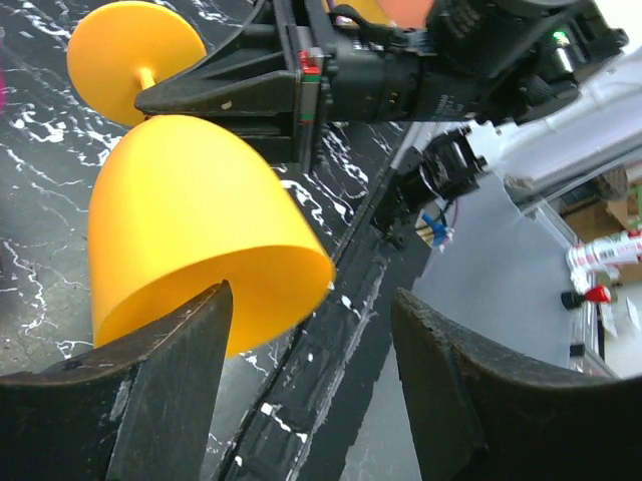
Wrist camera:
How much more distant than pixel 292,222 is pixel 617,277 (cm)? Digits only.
204.8

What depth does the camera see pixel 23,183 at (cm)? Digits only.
35.0

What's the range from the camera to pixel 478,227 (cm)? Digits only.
71.4

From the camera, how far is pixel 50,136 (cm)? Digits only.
37.6

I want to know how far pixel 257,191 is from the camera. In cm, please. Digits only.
14.2

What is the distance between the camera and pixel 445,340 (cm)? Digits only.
9.2

